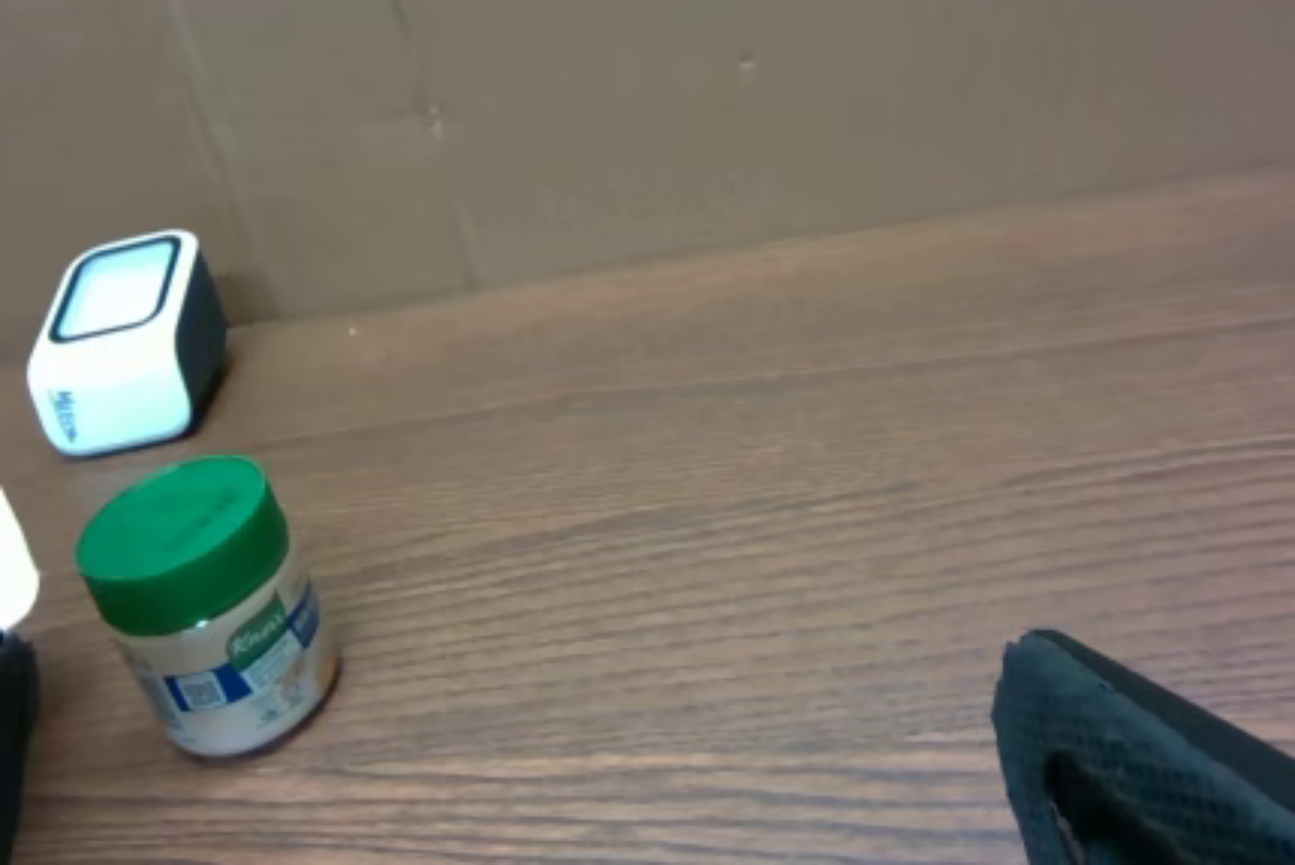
### Give your best guess for how wide the green-lidded jar at (x=185, y=553) is. Report lengths in inches.
2.4

### how long is the green-lidded jar at (x=185, y=553)
Report lengths in inches.
3.9

